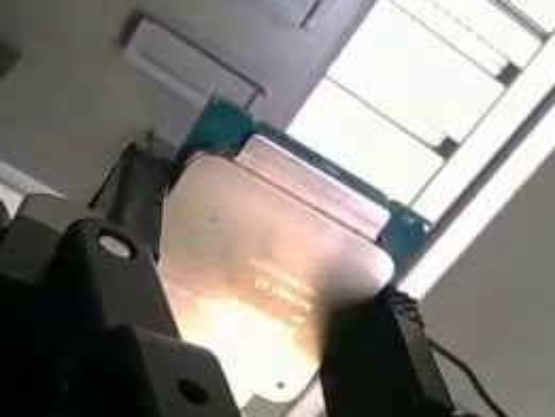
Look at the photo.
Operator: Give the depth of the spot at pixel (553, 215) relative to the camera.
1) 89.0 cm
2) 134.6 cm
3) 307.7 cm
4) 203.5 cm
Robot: 2
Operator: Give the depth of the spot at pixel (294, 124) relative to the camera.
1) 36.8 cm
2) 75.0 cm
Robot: 1
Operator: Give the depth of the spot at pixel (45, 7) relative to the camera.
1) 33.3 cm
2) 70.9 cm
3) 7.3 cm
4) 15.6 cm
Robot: 1
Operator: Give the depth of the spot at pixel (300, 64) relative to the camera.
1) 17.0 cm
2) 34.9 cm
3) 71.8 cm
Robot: 2
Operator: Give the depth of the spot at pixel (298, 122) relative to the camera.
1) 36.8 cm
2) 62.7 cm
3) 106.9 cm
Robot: 1
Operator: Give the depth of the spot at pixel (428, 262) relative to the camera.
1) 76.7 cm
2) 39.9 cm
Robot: 2
